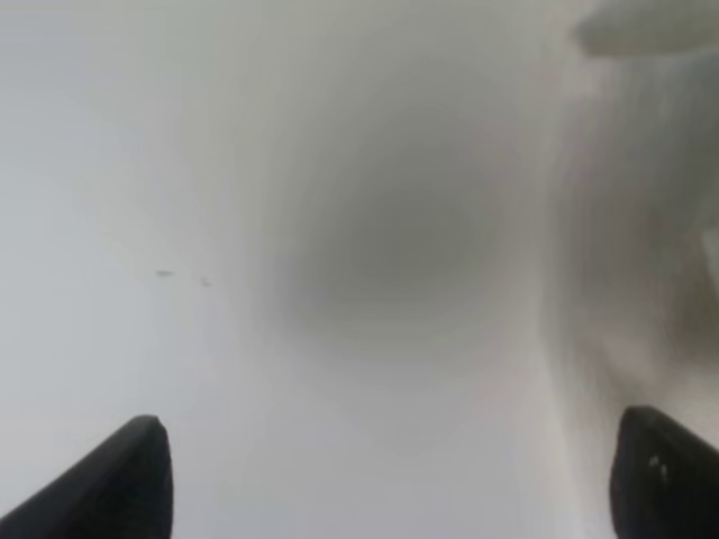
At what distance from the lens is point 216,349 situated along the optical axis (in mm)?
157

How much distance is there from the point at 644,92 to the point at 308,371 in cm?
9.1

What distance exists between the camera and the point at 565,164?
138 mm

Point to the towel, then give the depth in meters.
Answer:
(640, 248), 0.141 meters

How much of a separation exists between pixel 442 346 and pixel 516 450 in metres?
0.033

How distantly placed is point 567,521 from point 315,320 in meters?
0.080

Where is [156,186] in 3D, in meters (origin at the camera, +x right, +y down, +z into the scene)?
(-0.042, -0.017, 0.144)

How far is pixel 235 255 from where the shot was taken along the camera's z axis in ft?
0.486

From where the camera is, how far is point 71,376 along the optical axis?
0.530ft

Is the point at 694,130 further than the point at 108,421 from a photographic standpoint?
No

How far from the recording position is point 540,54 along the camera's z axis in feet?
0.425

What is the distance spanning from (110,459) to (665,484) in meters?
0.075

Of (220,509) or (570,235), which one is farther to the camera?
(220,509)

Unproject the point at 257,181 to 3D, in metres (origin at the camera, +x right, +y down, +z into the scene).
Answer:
(-0.021, -0.018, 0.142)

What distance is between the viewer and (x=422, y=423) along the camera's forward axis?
16.2 centimetres

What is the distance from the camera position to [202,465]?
0.554ft

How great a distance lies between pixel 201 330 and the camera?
15.6 cm
